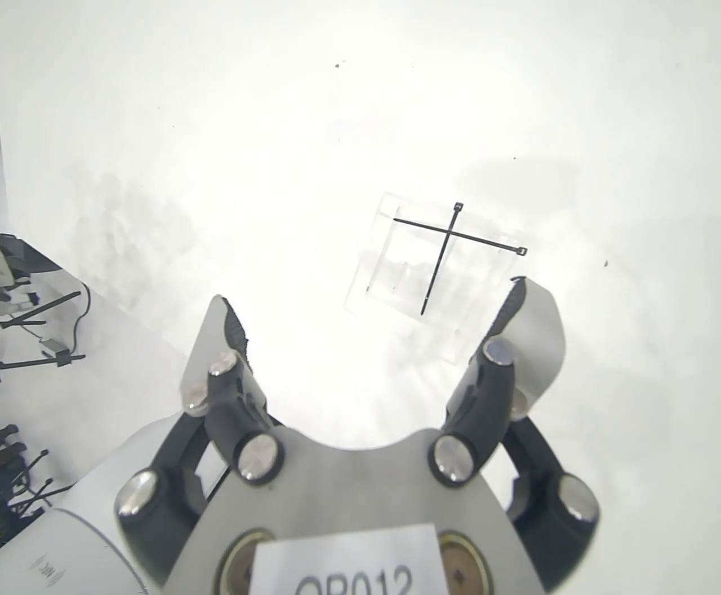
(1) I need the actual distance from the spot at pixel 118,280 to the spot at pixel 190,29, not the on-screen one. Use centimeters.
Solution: 33 centimeters.
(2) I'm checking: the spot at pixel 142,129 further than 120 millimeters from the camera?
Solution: Yes.
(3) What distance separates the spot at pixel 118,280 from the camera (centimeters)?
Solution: 36 centimeters.
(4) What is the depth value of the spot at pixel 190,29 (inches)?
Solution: 9 inches.
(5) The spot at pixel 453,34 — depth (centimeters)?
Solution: 17 centimeters.
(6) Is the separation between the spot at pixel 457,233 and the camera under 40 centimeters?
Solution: Yes.
